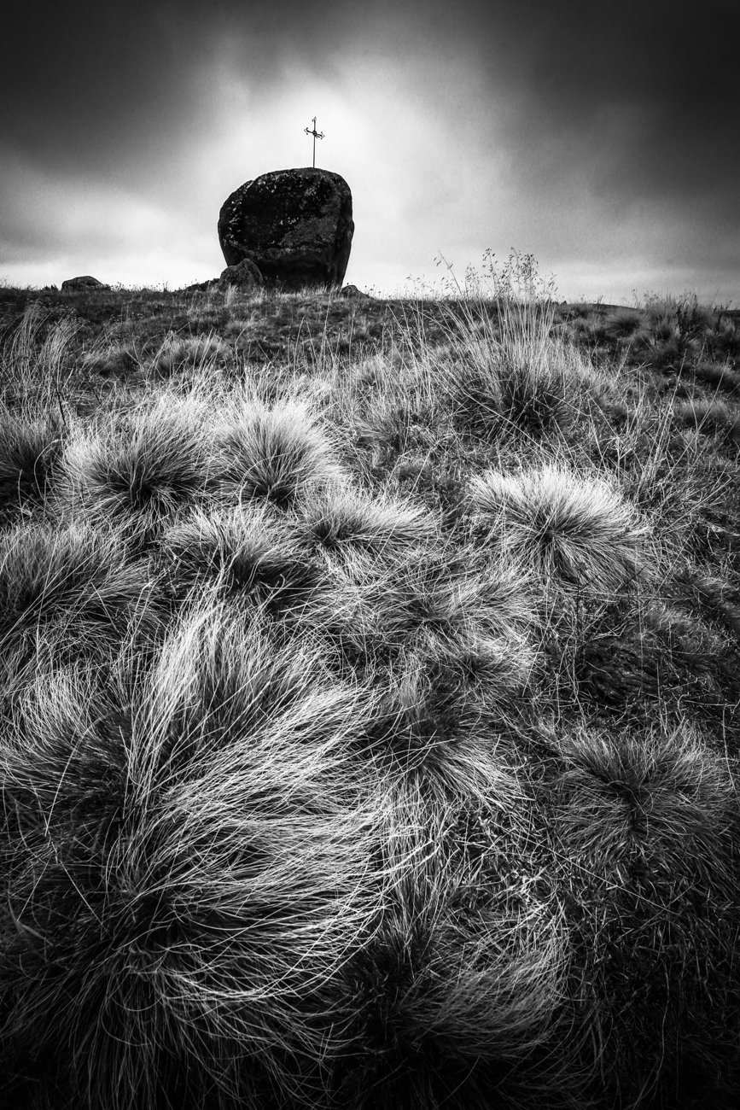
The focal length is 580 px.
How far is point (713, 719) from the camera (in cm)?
150.8
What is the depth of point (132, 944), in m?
0.966
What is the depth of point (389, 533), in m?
1.920
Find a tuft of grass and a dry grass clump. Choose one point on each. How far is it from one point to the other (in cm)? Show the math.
Tuft of grass: at (241, 557), depth ≈ 169.2 cm
Dry grass clump: at (561, 522), depth ≈ 200.2 cm
Gap across the image ≈ 103.5 cm
Depth gap = 200.2 − 169.2 = 31.0 cm
Distance = √(gap across the image² + depth gap²) = √(103.5² + 31.0²) = 108.0 cm
